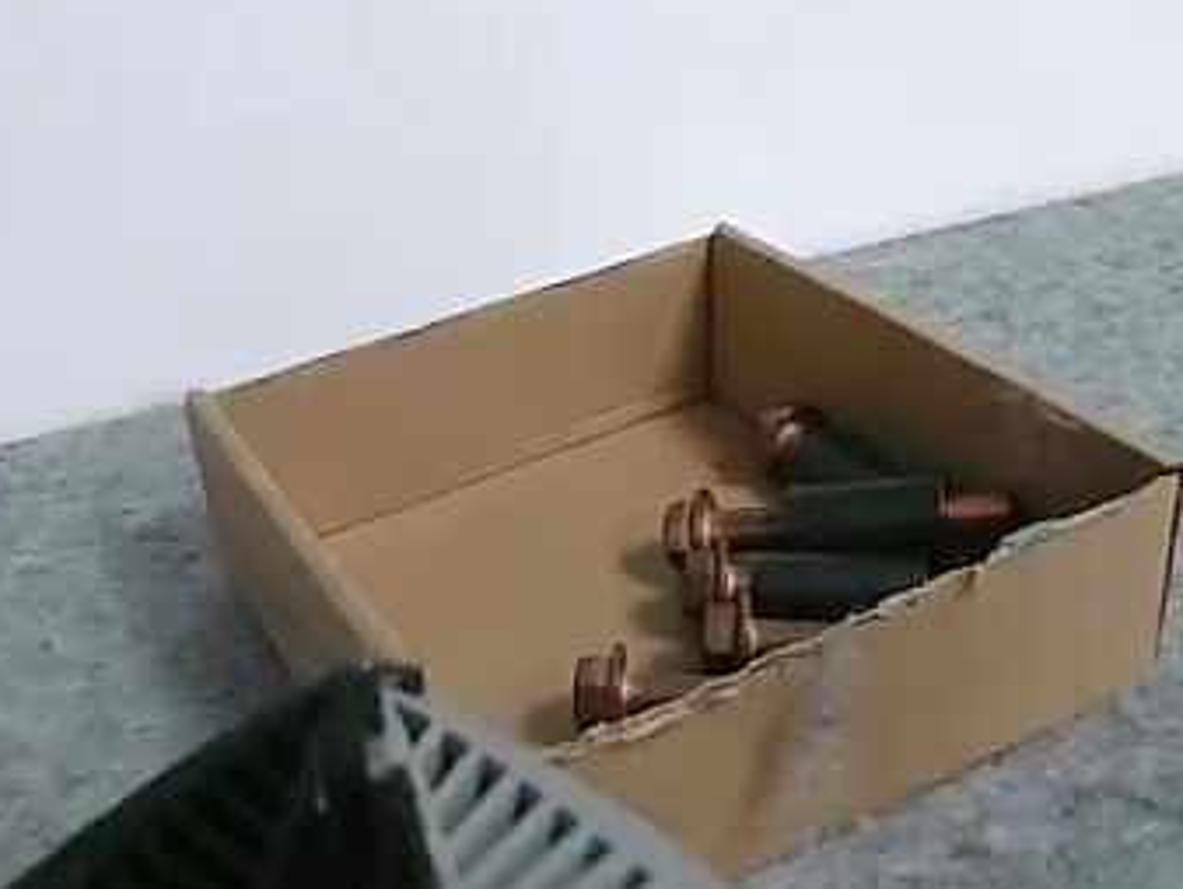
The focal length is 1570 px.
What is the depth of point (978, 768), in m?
0.30
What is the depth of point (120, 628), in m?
0.38
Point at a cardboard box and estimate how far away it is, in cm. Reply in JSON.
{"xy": [439, 495], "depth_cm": 40.6}
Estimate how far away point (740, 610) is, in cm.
32.3
